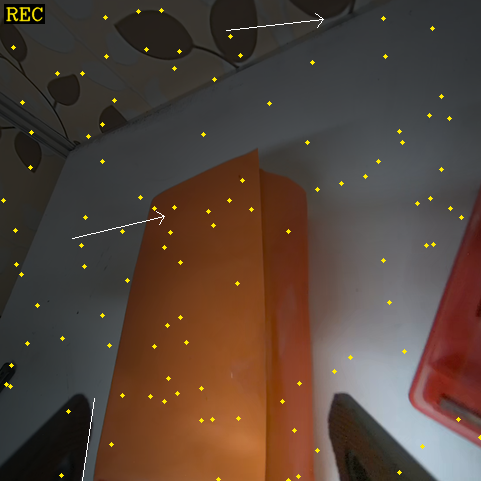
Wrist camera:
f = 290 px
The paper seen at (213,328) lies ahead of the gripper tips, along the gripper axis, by 83 millimeters.
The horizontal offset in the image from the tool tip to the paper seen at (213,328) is 4 millimeters to the right.
